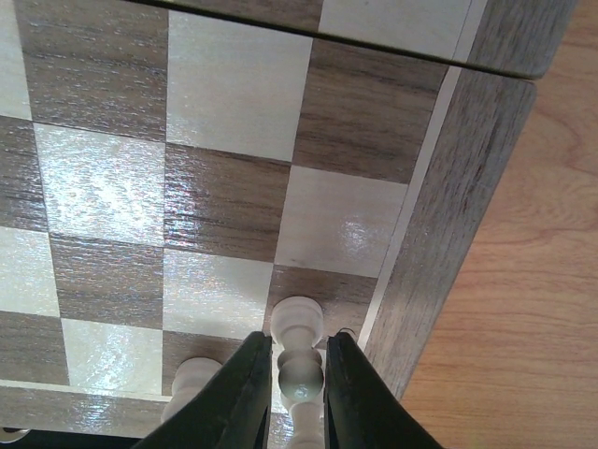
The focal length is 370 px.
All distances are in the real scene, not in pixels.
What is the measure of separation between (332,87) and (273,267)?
0.051 m

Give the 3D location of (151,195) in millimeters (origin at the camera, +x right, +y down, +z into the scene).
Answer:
(-38, -7, 93)

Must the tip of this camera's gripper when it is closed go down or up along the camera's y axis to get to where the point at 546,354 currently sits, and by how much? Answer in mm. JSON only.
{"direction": "down", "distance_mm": 23}

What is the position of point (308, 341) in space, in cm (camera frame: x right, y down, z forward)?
(0.2, 3.2, 9.8)

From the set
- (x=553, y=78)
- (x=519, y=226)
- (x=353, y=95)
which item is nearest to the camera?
(x=353, y=95)

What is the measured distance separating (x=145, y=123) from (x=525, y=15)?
8.8 cm

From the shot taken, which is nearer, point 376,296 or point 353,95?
point 353,95

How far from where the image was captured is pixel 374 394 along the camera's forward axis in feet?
0.199

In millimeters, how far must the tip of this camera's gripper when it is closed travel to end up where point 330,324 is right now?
20

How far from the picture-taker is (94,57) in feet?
0.259

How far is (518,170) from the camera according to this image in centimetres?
12.0

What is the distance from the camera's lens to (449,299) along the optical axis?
143 millimetres

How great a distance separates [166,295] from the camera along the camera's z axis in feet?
0.353

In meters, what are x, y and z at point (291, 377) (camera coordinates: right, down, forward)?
(-0.002, 0.037, 0.088)

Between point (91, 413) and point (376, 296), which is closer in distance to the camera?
point (376, 296)

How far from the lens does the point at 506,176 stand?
12.1 centimetres

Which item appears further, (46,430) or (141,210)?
(46,430)

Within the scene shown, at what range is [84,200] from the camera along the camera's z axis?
94 mm

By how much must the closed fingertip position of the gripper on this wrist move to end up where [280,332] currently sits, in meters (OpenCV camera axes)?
(-0.006, -0.003, 0.008)

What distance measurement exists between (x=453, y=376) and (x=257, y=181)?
0.131 meters

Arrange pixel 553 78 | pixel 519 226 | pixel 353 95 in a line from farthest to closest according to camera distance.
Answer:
pixel 519 226 > pixel 553 78 > pixel 353 95

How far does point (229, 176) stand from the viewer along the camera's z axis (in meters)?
0.092

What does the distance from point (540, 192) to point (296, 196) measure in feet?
0.289

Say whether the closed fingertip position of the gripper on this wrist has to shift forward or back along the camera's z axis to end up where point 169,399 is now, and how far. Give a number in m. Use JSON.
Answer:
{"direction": "forward", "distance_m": 0.032}

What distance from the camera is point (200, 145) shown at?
8.8 centimetres

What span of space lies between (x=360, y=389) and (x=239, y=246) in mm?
52

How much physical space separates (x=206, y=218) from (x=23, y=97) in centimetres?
4.9
